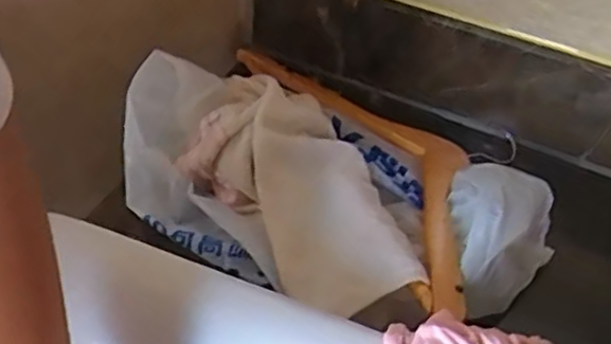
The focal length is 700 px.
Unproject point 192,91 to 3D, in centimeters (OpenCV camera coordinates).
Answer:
(-10.2, -7.2, 62.5)

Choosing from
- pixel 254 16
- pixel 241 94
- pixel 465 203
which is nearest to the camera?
pixel 465 203

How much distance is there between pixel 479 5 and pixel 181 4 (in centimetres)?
32.3

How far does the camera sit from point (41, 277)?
0.30 meters

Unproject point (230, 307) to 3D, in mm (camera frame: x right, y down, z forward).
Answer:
(-44, 80, 408)

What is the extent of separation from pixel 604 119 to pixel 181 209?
0.40 m

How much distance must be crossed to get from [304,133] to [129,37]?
0.23 meters

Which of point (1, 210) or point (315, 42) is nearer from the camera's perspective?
point (1, 210)

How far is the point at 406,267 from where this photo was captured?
46.9 centimetres

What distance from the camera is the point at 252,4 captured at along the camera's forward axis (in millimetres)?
771

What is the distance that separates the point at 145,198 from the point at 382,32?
0.986 feet

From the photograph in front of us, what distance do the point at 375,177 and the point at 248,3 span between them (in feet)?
0.90

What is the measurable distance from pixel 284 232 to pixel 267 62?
28.3 centimetres

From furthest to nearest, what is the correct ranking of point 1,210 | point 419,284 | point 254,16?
point 254,16, point 419,284, point 1,210

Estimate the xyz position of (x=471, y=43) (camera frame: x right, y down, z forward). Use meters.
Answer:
(0.158, -0.122, 0.670)

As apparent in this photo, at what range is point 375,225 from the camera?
1.661ft

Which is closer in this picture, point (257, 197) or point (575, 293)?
point (257, 197)

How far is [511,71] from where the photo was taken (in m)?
0.67

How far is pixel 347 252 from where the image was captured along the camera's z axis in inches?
19.36

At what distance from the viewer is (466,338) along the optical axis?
0.34 meters

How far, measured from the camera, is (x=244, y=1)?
746 millimetres

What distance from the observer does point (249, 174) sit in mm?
565

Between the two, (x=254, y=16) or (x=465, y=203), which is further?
(x=254, y=16)
